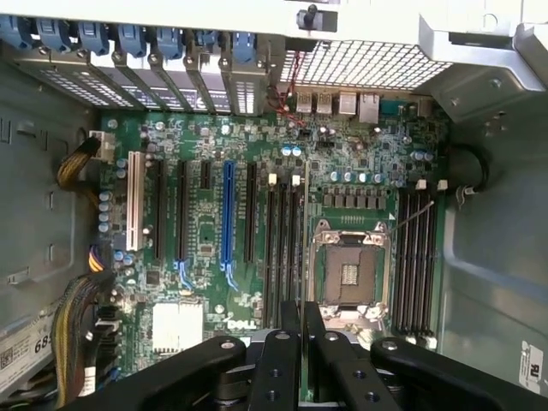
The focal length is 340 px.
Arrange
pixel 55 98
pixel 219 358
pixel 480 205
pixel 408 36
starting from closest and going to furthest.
pixel 219 358 < pixel 408 36 < pixel 55 98 < pixel 480 205

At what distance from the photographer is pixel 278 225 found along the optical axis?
0.31m

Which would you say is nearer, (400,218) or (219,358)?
(219,358)

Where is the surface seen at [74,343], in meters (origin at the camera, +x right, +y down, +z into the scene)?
(-0.136, 0.092, 0.228)

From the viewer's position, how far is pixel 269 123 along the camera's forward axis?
0.31 metres

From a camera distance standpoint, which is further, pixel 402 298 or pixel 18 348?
pixel 402 298

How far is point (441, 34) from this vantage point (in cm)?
17.9

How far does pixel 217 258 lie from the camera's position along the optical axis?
31.1 cm

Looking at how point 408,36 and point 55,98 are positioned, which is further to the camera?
point 55,98

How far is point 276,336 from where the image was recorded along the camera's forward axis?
0.11 meters

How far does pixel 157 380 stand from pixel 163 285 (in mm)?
241

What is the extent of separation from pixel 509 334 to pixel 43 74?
1.181ft

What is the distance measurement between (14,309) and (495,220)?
1.129 ft

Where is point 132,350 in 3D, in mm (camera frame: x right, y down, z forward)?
(-131, 131, 309)

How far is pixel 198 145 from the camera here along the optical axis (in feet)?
1.00

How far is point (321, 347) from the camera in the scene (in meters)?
0.10

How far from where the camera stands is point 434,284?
12.78 inches

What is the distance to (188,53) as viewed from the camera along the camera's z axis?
193mm

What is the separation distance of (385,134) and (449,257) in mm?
132

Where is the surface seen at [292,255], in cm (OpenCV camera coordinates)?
(1.8, 4.3, 31.3)

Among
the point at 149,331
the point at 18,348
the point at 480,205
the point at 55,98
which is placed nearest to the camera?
the point at 18,348

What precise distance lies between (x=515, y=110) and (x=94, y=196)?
32.9 centimetres

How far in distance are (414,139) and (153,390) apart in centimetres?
31.0
